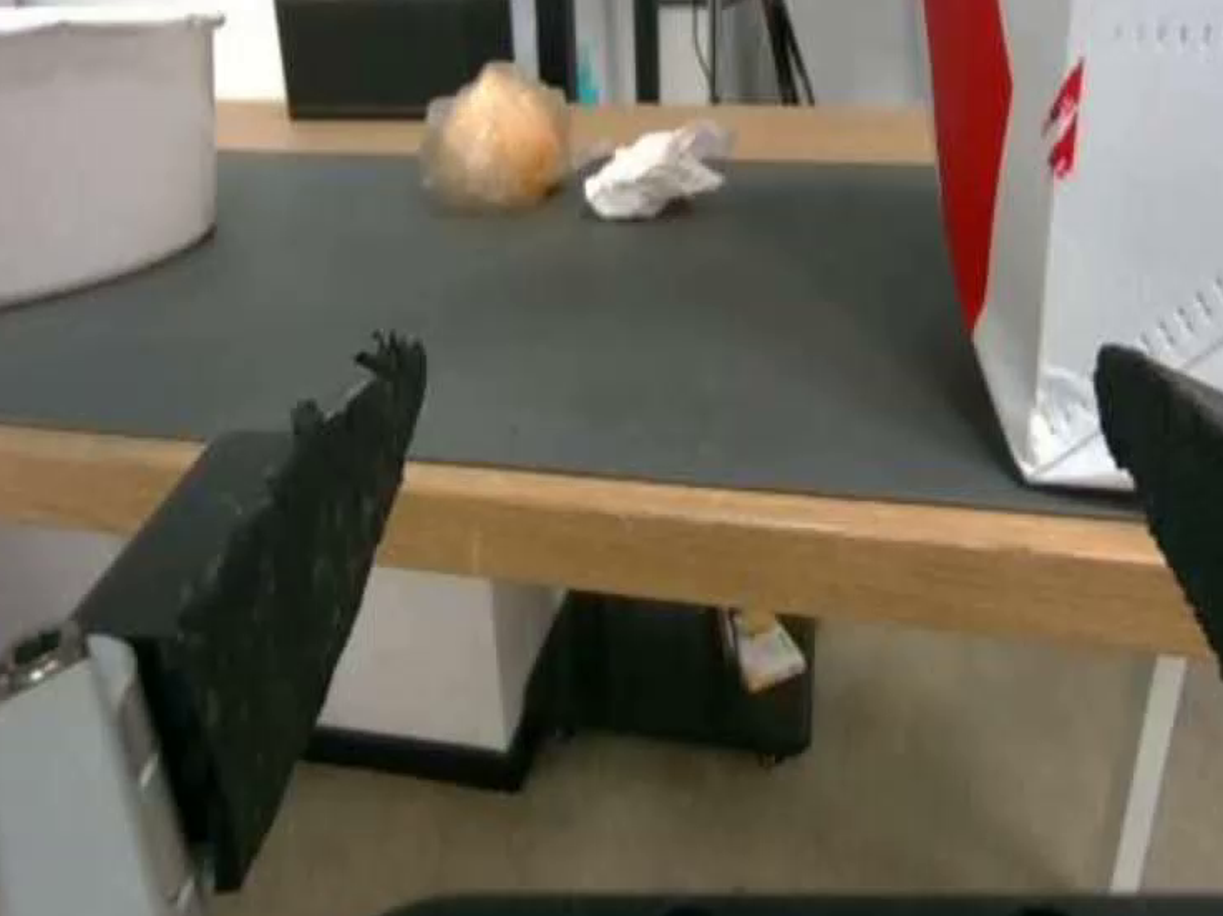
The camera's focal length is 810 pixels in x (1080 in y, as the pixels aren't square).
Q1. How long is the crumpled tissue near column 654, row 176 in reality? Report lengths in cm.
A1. About 9.8 cm

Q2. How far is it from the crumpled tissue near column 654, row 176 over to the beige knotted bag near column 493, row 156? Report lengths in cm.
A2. About 10.1 cm

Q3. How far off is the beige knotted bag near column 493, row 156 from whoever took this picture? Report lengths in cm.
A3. About 48.6 cm

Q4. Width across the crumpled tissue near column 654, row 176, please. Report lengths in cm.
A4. About 4.3 cm

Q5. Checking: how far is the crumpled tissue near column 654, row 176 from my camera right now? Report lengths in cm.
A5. About 46.5 cm

